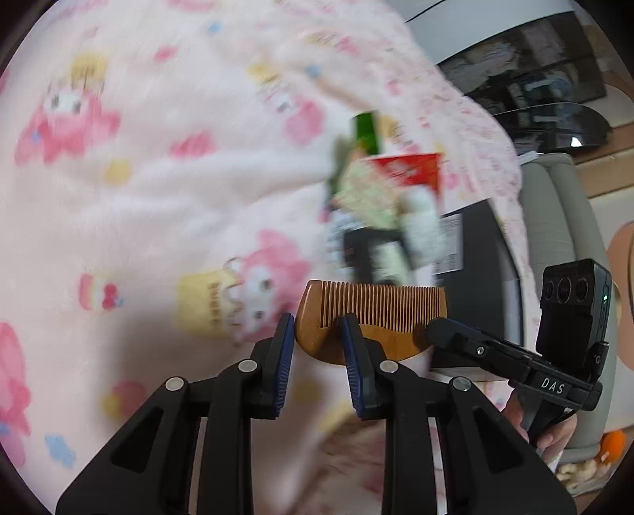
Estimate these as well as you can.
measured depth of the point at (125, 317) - 10.4 centimetres
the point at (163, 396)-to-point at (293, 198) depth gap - 12.6 centimetres
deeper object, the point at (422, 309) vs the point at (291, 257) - the point at (291, 257)
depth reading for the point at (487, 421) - 4.9 centimetres
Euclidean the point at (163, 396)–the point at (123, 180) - 12.7 centimetres
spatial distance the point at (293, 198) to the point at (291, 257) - 4.7 centimetres
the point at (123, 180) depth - 10.9 centimetres
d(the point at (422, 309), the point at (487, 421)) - 9.6 centimetres
